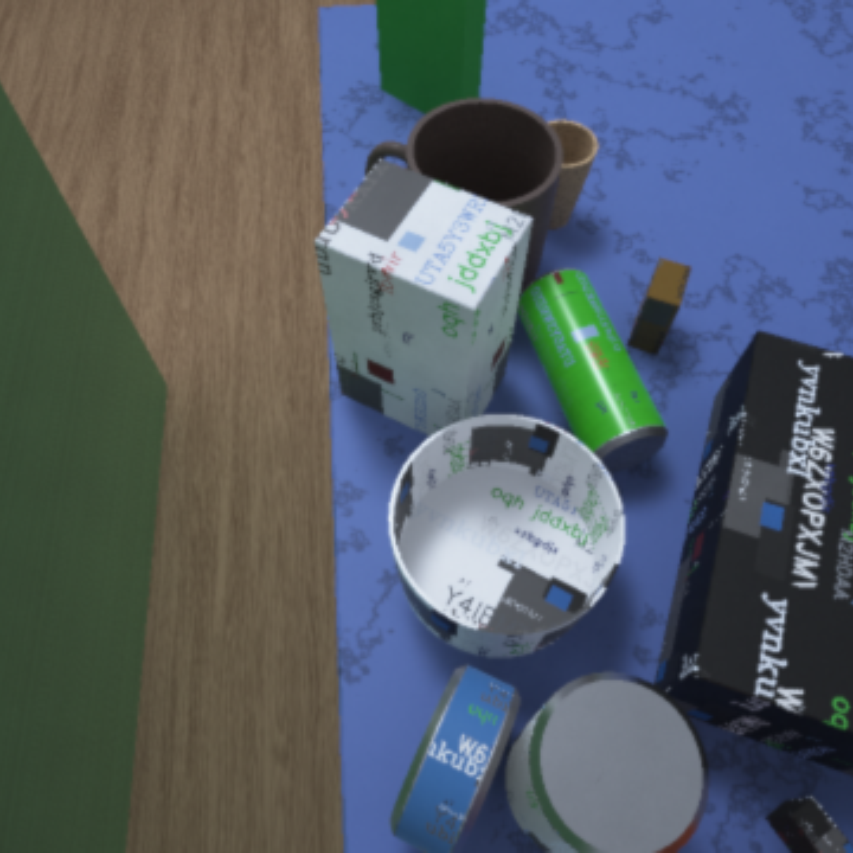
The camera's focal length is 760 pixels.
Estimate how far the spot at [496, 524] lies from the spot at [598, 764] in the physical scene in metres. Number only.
0.179
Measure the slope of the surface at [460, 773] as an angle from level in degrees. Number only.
12
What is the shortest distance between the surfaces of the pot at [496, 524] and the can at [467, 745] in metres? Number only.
0.014
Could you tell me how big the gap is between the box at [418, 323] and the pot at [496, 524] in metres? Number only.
0.013
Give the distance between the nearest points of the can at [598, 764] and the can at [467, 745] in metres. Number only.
0.007
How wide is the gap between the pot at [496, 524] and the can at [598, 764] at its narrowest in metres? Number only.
0.030
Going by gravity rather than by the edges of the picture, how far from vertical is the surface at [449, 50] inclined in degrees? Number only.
0
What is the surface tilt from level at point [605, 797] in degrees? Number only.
0
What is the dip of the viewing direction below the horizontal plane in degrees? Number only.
61
